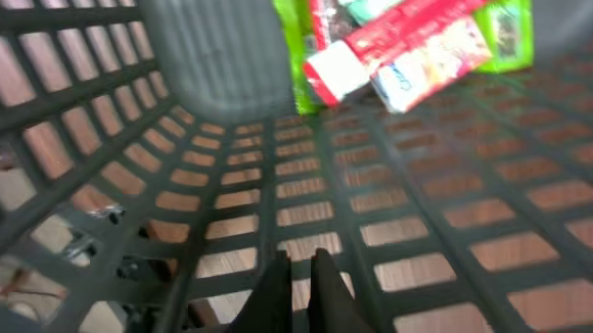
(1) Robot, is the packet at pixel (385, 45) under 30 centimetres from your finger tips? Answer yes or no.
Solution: yes
